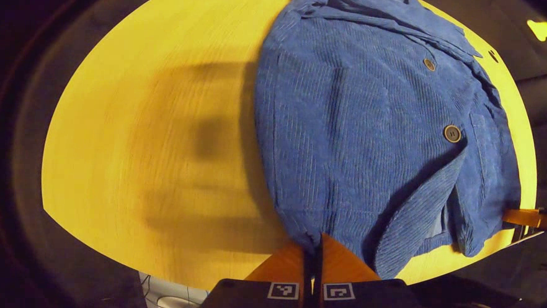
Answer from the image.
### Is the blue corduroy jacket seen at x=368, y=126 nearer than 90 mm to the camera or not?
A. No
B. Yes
A. No

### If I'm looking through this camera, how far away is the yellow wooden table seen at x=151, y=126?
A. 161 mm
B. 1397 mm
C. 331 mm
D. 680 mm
A. 161 mm

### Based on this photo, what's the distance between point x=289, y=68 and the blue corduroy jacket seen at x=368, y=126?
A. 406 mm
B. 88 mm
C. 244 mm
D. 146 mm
B. 88 mm

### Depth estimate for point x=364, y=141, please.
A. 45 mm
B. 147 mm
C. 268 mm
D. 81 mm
B. 147 mm

